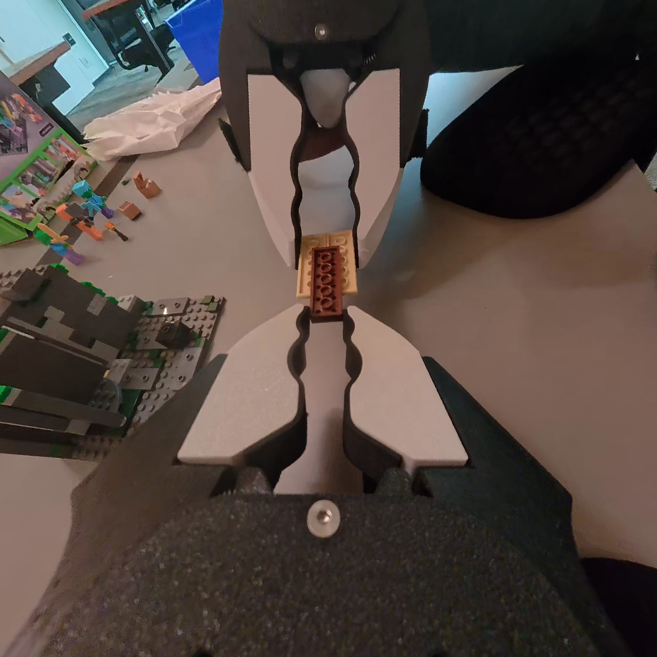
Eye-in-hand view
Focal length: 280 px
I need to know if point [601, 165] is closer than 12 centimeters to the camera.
no
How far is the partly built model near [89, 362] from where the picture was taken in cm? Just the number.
20.0
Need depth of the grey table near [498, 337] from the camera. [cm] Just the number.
15.7
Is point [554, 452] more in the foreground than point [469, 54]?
yes
